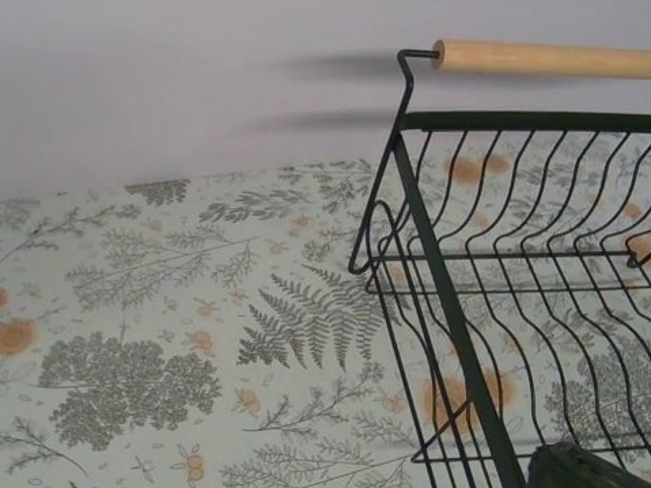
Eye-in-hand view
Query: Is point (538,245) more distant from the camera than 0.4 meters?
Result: yes
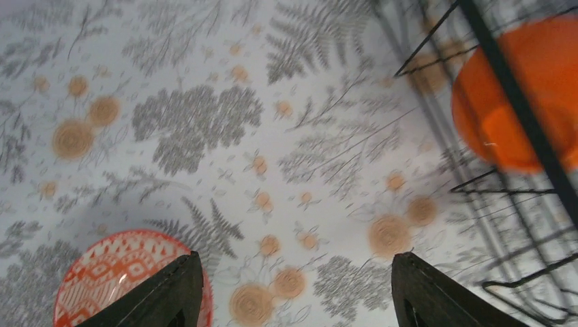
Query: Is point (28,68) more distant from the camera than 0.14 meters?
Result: yes
